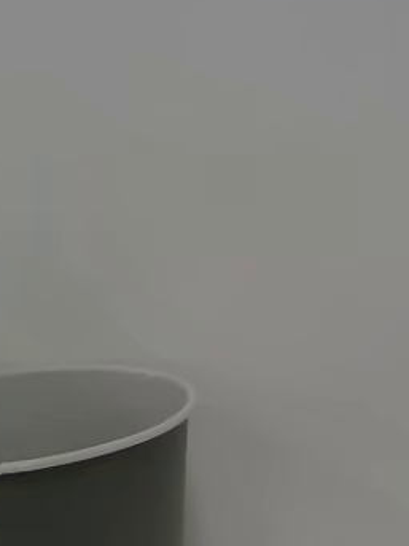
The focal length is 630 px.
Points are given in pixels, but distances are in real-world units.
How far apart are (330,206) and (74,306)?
8.23 inches

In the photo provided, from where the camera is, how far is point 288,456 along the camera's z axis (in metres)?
0.509

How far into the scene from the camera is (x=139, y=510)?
31.4 centimetres

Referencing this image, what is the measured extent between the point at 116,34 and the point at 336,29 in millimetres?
156

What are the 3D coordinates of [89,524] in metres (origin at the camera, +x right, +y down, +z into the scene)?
(-0.057, 0.123, 0.295)

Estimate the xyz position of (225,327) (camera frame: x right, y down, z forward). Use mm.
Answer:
(16, 43, 489)

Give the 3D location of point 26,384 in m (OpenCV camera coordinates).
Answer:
(-0.133, 0.084, 0.466)

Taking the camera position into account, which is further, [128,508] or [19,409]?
[19,409]

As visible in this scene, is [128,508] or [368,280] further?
[368,280]

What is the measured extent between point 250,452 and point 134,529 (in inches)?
8.12

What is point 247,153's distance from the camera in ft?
1.557

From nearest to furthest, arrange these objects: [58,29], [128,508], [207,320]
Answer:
[128,508], [58,29], [207,320]

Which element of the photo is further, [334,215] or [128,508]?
[334,215]

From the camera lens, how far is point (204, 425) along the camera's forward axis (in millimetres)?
497

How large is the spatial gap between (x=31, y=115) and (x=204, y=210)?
0.137m

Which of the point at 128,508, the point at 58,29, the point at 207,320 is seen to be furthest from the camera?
the point at 207,320

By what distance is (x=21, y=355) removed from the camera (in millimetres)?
474

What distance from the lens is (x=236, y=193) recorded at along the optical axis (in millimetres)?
477

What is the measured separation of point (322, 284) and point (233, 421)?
0.132 metres

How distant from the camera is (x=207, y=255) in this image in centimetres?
48.1

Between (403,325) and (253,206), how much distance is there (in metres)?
0.158

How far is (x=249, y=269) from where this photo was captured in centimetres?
48.6

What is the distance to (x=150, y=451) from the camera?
12.34 inches
